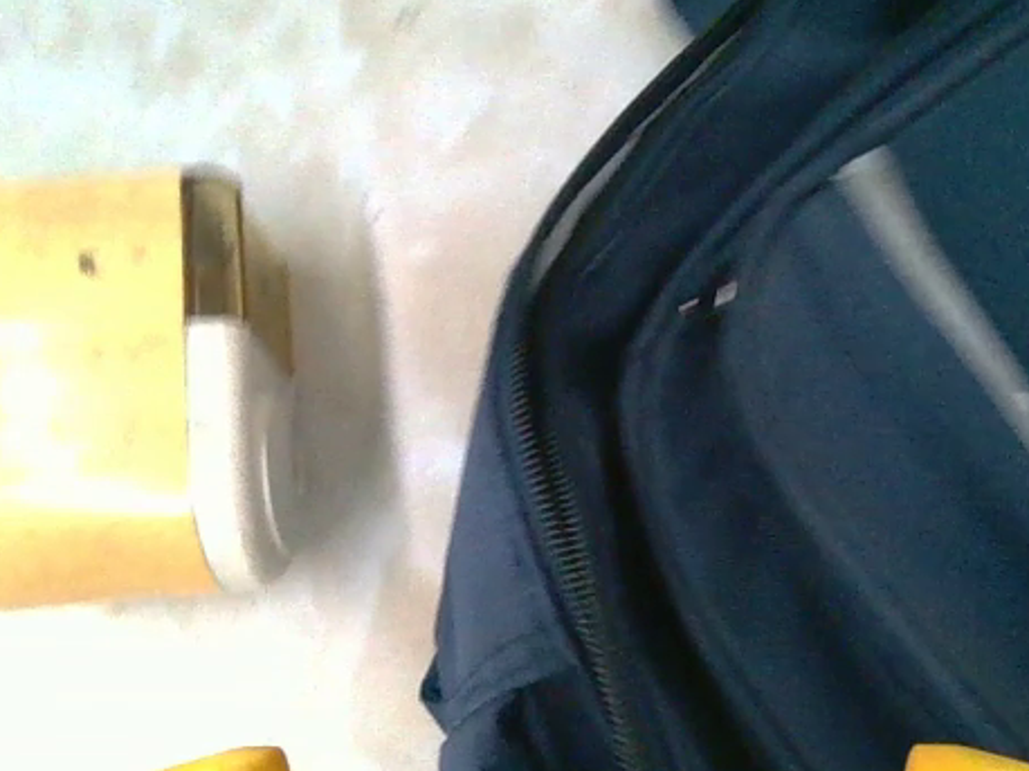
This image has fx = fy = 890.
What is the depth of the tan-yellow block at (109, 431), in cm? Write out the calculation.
Physical size ≈ 8.5 cm
Endpoints: (106, 174), (112, 601)
Size in the image = √((112 − 106)² + (601 − 174)²) = 427 px
Distance from the camera = focal length × physical size ÷ size in the image = 890 × 8.5 ÷ 427 = 17.7 cm
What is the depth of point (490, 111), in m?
0.24
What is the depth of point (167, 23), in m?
0.23
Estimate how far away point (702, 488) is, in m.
0.17
